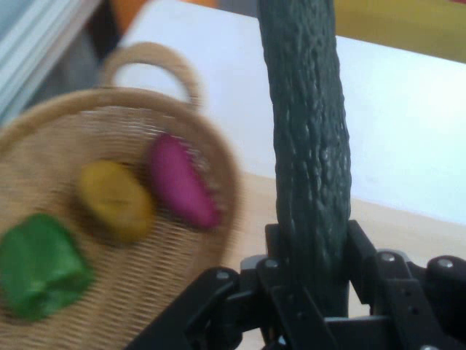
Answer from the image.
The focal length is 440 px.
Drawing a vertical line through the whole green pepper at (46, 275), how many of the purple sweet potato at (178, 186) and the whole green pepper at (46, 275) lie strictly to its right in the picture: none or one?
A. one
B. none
A. one
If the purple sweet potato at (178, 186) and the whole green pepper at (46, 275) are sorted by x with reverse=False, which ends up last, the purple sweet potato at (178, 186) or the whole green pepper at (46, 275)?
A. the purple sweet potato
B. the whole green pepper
A. the purple sweet potato
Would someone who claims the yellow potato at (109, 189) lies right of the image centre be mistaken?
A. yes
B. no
A. yes
